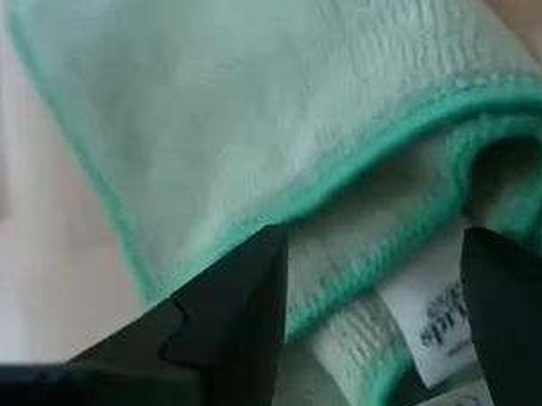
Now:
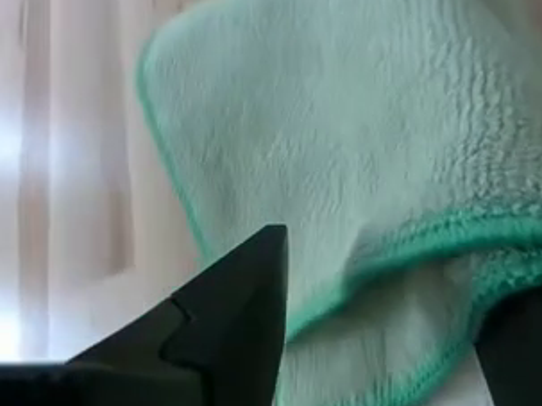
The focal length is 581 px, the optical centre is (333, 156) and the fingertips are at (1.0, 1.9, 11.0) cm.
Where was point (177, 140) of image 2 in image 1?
[64, 80]
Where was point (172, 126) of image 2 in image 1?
[56, 65]
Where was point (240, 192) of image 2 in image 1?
[148, 125]
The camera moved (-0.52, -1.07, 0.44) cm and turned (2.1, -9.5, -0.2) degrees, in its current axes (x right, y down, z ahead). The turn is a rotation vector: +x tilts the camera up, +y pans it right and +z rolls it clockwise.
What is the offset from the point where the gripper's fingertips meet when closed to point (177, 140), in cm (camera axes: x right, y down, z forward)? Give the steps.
Same point in image 1: (64, 80)
Lens distortion: small
Without the rotation = (64, 80) rotated by (-2.1, 9.5, 0.2) degrees = (175, 105)
Parallax in y = 105 − 140 = -35 px
Pixels from centre = 105 − 156 = -51 px
Depth = (focal length × move down − pixels from centre × move ahead) ÷ parallax = (581 × (-1.07) − (-51) × 0.44) ÷ (-35) = (-621.67 − (-22.44)) ÷ (-35) = -599.23 ÷ (-35) = 17.1 cm
Right of the camera = (x − centre x) × depth ÷ focal length = (177 − 333) × 17.1 ÷ 581 = -4.6 cm
Down from the camera = (y − centre y) × depth ÷ focal length = (140 − 156) × 17.1 ÷ 581 = -0.5 cm
Offset = (right, down, depth) − fingertips = (-4.6, -0.5, 17.1) − (1.0, 1.9, 11.0) = (-5.6, -2.4, 6.1) cm
Would closing now pinch that exact spot? no
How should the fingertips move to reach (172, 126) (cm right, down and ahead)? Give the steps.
Same point in image 1: (56, 65)
Lens distortion: small
Without the rotation = (56, 65) rotated by (-2.1, 9.5, 0.2) degrees = (168, 91)
Parallax in y = 91 − 126 = -35 px
Pixels from centre = 91 − 156 = -65 px
Depth = (focal length × move down − pixels from centre × move ahead) ÷ parallax = (581 × (-1.07) − (-65) × 0.44) ÷ (-35) = (-621.67 − (-28.6)) ÷ (-35) = -593.07 ÷ (-35) = 16.9 cm
Right of the camera = (x − centre x) × depth ÷ focal length = (172 − 333) × 16.9 ÷ 581 = -4.7 cm
Down from the camera = (y − centre y) × depth ÷ focal length = (126 − 156) × 16.9 ÷ 581 = -0.9 cm
Offset = (right, down, depth) − fingertips = (-4.7, -0.9, 16.9) − (1.0, 1.9, 11.0) = (-5.7, -2.8, 5.9) cm
Would closing now pinch that exact spot? no
